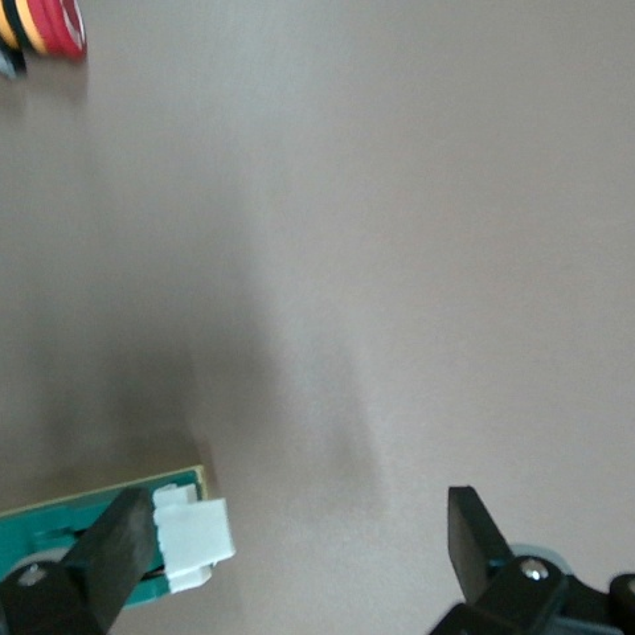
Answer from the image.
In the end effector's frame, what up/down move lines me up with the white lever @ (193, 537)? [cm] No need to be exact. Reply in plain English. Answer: In the gripper's frame, the vertical correction needed to align with the white lever @ (193, 537) is 3 cm down.
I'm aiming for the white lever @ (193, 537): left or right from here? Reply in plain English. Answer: To line up with the white lever @ (193, 537), the gripper must shift left.
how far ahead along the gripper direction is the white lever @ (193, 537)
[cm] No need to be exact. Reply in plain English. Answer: For the fingertips to be even with the white lever @ (193, 537), the arm must advance 3 cm.
